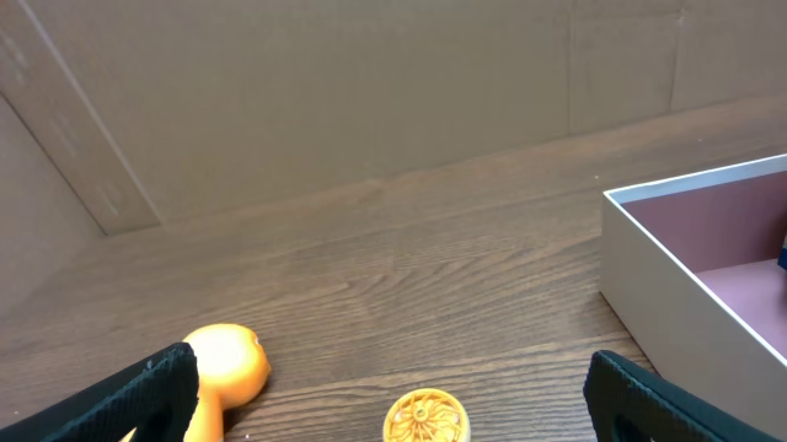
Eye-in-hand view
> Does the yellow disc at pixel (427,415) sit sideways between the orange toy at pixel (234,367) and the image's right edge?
Yes.
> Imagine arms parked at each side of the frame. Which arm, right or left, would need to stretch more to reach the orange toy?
Right.
